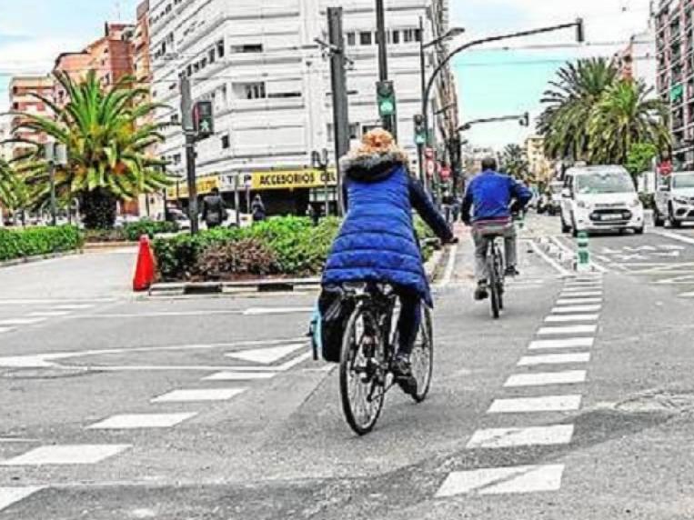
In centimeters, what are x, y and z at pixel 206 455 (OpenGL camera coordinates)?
(-77, -107, -706)

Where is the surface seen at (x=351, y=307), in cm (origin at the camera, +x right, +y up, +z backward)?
(3, -27, -738)

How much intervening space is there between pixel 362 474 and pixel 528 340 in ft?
18.0

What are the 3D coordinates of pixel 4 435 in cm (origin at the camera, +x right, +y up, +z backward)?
(-211, -108, -796)

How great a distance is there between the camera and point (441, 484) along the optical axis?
593cm

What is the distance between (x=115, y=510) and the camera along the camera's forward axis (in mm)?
5716

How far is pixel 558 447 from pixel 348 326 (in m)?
1.36

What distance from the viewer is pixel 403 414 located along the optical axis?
808cm

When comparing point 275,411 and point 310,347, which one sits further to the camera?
point 310,347

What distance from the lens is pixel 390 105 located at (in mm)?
25114

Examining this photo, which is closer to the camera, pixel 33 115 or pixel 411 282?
pixel 411 282

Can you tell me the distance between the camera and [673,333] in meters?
11.7

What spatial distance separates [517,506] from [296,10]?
72.7m

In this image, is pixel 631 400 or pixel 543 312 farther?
pixel 543 312

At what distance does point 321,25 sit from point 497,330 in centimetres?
6473

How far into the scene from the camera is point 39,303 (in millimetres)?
20573

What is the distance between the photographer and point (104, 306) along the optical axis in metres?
19.0

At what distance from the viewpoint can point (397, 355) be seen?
7858 millimetres

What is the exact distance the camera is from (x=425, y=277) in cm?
791

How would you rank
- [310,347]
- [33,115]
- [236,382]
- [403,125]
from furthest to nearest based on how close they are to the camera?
[403,125] → [33,115] → [310,347] → [236,382]

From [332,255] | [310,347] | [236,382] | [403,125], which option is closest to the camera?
[332,255]

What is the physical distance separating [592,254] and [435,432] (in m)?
20.7

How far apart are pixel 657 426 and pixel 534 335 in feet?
15.7
